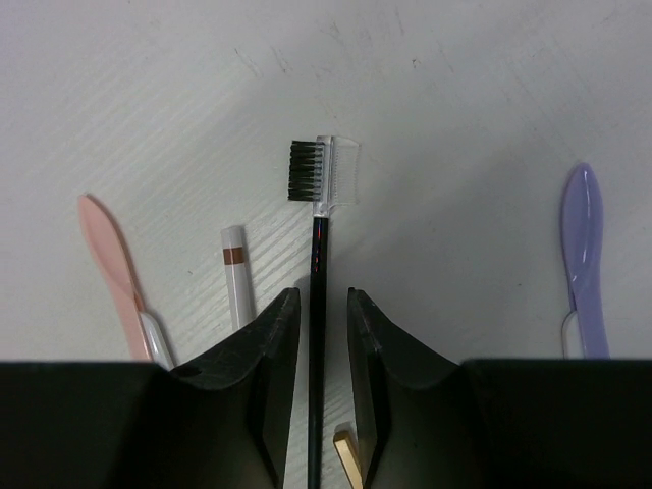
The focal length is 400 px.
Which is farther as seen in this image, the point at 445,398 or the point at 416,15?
the point at 416,15

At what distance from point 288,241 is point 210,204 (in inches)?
1.33

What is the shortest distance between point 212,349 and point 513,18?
14.4 centimetres

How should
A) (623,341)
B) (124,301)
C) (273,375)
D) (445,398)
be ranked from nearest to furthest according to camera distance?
(445,398), (273,375), (623,341), (124,301)

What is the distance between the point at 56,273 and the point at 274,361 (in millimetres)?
123

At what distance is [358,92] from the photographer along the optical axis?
14.5cm

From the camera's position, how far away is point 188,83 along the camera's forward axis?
151 mm

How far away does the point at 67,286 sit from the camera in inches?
6.42

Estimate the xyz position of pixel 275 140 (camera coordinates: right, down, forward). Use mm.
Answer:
(-17, -38, 149)

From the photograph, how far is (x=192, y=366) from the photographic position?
0.078 meters

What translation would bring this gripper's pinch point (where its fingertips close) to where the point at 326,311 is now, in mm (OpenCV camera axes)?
(1, 5, 2)

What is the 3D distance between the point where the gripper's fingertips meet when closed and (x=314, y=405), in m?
0.041

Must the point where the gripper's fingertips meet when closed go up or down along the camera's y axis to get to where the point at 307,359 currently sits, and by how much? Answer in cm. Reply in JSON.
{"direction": "down", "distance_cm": 2.4}

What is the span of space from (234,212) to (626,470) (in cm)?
13.9

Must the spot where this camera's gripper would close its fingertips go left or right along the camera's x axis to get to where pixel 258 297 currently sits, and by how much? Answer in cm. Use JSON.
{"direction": "left", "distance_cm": 2.5}

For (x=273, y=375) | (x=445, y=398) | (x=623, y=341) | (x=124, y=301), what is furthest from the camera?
(x=124, y=301)

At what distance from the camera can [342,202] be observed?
0.485 ft

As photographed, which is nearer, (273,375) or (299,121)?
(273,375)

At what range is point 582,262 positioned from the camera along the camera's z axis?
139 millimetres

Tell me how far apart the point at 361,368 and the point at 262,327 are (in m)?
0.028

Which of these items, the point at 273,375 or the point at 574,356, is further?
the point at 574,356

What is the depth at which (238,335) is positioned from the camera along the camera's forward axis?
9.7 cm

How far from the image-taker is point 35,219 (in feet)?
0.534

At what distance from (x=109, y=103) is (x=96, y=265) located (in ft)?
0.211

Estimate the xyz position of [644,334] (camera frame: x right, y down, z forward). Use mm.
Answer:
(113, 32, 139)

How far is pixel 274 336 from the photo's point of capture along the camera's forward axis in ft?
0.321

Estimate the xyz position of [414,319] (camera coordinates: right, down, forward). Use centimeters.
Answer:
(3.4, 2.8, 14.8)
